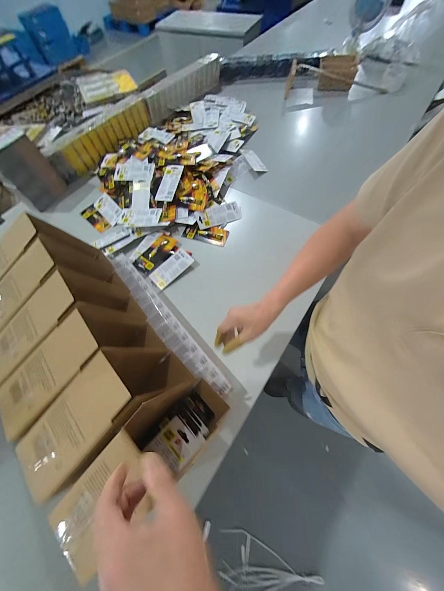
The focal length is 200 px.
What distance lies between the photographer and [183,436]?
371mm

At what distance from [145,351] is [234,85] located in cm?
147.7

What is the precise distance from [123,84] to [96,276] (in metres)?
1.62

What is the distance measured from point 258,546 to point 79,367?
3.999ft

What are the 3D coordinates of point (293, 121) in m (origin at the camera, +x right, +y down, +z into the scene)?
(0.342, -0.836, 0.980)

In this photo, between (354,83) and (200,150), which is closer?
(200,150)

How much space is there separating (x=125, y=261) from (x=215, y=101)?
1.01 m

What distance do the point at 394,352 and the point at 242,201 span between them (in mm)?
658

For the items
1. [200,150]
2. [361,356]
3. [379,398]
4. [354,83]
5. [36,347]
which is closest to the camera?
[379,398]

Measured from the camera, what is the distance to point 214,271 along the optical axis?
2.232ft

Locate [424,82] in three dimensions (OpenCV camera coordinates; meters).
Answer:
(0.983, -1.037, 0.994)

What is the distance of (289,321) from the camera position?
54.4 centimetres

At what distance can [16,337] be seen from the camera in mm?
366

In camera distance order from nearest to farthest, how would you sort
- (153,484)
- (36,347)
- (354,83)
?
(153,484) < (36,347) < (354,83)

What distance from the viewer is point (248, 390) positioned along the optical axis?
19.67 inches

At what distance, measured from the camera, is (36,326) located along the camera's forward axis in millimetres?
358

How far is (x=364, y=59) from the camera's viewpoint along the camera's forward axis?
3.488 ft

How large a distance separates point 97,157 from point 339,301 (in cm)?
109.5

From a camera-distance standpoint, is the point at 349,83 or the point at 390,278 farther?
the point at 349,83

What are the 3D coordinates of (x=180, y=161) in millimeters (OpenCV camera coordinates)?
(-155, -503, 764)

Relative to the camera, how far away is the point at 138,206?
2.401ft

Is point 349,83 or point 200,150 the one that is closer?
point 200,150

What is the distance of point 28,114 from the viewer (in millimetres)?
1125
